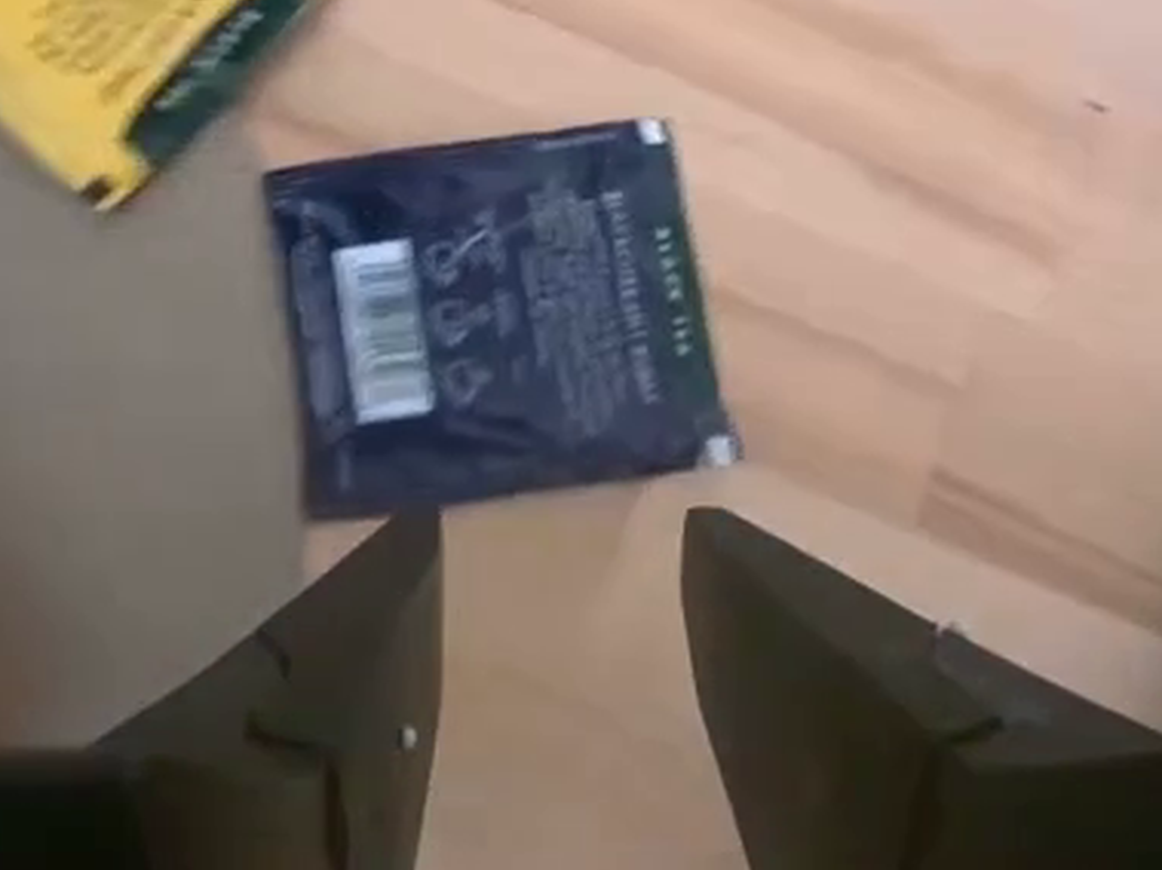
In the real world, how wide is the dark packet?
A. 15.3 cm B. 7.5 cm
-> B.
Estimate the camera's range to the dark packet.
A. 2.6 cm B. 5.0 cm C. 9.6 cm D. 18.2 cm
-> D.
